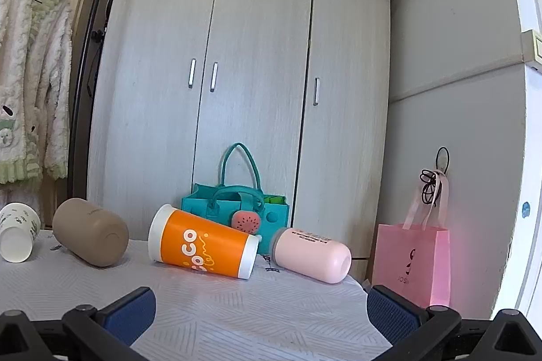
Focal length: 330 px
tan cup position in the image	column 90, row 232
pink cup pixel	column 311, row 255
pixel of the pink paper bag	column 411, row 265
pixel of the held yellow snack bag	no held yellow snack bag in this image
